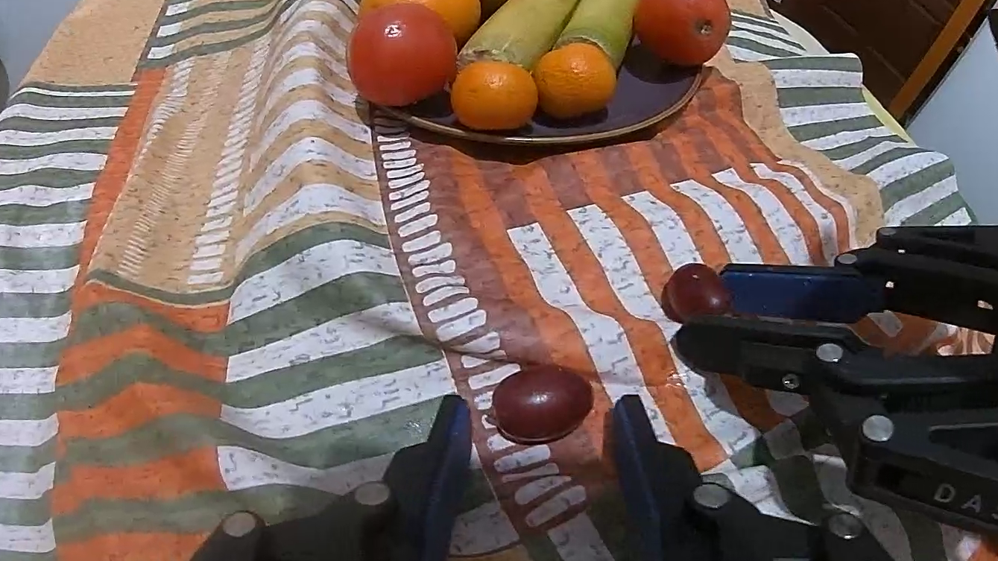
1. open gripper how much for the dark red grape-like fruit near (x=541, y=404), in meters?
0.027 meters
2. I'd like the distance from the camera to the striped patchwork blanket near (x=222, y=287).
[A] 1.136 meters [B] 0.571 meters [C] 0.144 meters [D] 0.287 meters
[C]
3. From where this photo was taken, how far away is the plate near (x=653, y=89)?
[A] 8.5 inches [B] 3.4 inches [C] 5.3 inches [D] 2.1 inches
[A]
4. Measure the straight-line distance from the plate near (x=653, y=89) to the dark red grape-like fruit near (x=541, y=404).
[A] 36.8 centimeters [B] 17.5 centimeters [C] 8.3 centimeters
[B]
